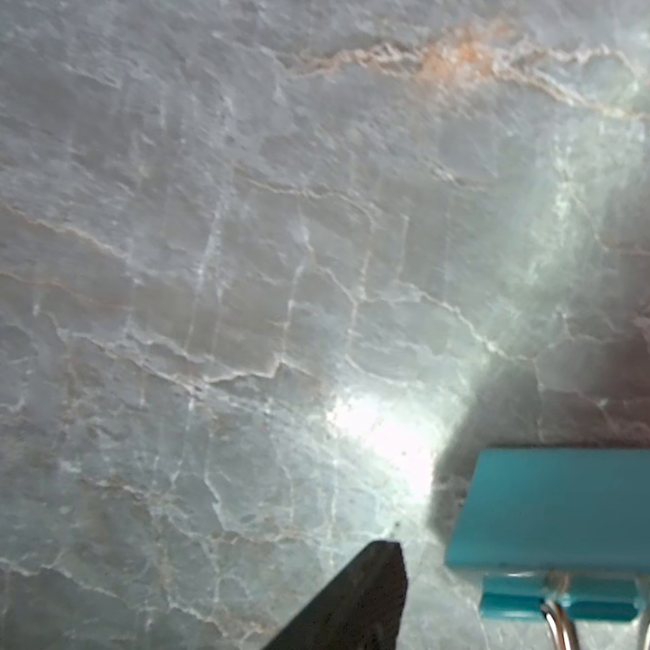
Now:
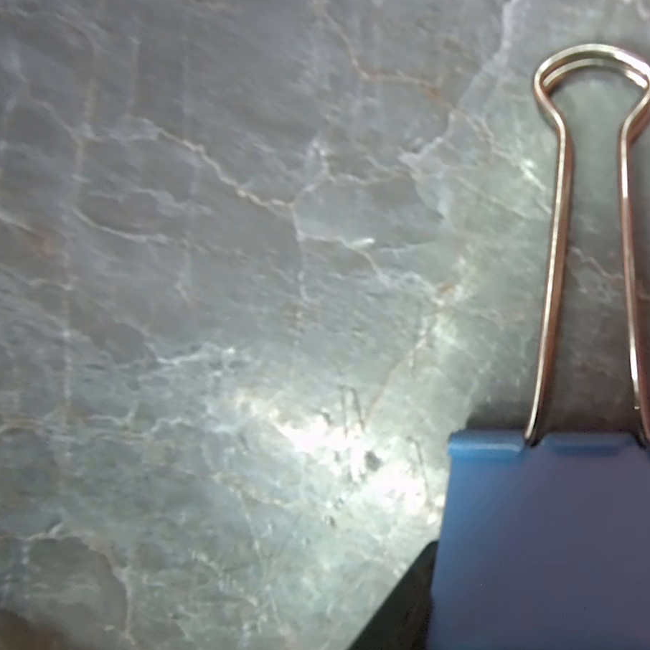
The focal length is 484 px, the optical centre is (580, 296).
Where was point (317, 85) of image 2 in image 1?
[562, 257]
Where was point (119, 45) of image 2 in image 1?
[391, 221]
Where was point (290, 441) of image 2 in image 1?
hidden
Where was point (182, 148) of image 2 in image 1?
[441, 309]
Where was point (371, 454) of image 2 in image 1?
hidden
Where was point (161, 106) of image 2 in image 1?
[425, 273]
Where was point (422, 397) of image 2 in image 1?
hidden
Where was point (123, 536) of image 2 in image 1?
hidden
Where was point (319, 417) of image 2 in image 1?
hidden
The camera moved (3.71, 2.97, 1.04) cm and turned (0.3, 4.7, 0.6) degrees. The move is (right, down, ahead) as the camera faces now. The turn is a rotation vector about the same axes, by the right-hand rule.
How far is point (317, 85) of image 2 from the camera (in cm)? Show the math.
Same point in image 1: (562, 257)
Lens distortion: small, but non-square pixels can throw off triangulation
Depth ≈ 9.0 cm
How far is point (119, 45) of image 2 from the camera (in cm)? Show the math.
Same point in image 1: (391, 221)
Lens distortion: small, but non-square pixels can throw off triangulation
Depth ≈ 9.0 cm
